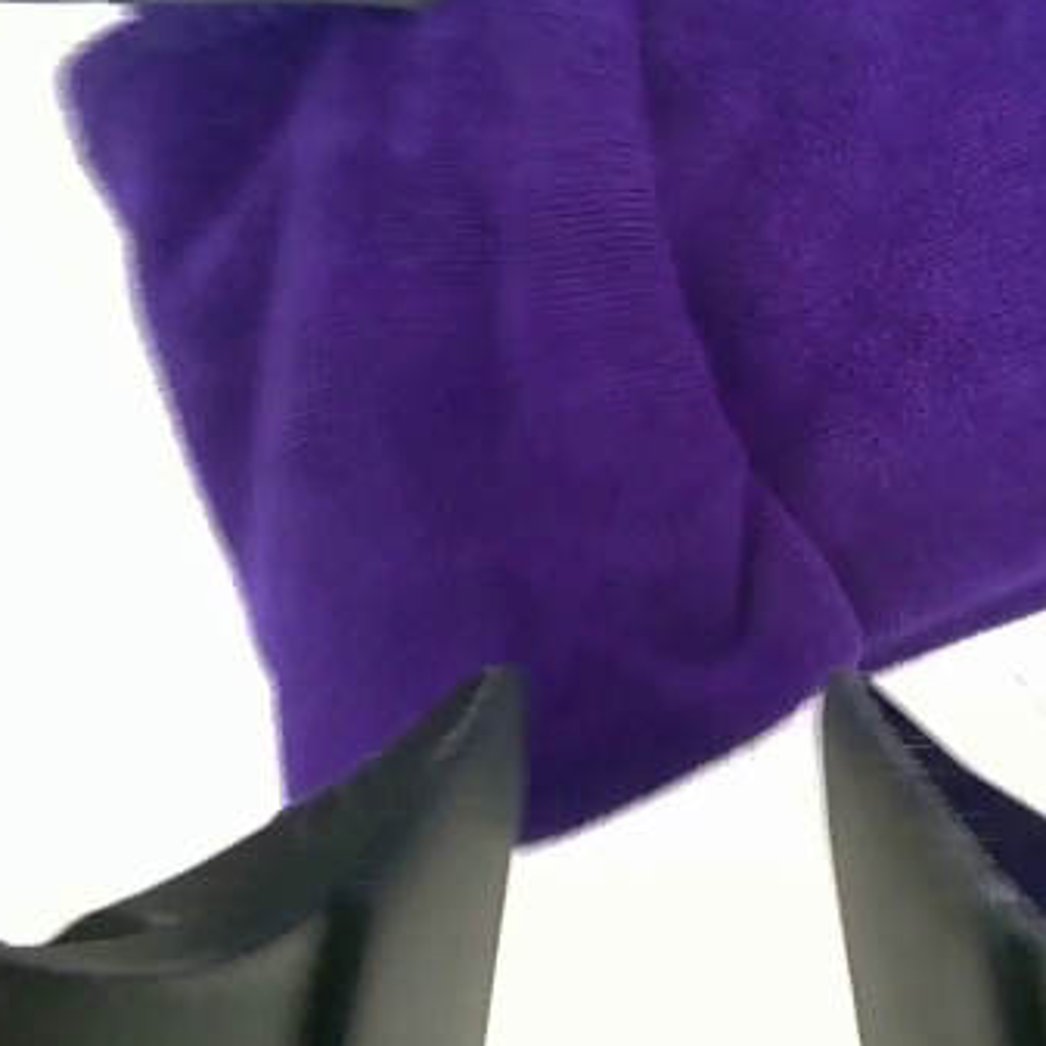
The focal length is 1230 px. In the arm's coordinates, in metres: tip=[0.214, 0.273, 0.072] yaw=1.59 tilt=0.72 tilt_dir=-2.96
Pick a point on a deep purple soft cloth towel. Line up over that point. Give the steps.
Deep purple soft cloth towel: at (886, 218)
Where the gripper would land: (690, 663)
Offset right in the picture ~ 0.026 m
Offset up in the picture ~ 0.062 m
Picture right, in the arm's axes = (cos(yaw), sin(yaw)) = (cos(1.59), sin(1.59)) = (-0.019, 1.000)
Picture up, in the arm's axes = (-sin(yaw), cos(yaw)) = (-1.000, -0.019)
Move = offset right * picture right + offset up * picture up = 0.026 * (-0.019, 1.000) + 0.062 * (-1.000, -0.019) = (-0.062, 0.025) m
New position = tip + move = (0.214, 0.273) + (-0.062, 0.025) = (0.152, 0.298) m
Distance to move = sqrt((-0.062)**2 + 0.025**2) = 0.067 m
Lined up to begin with (within 0.02 m)? 0.067 >= 0.02, so no
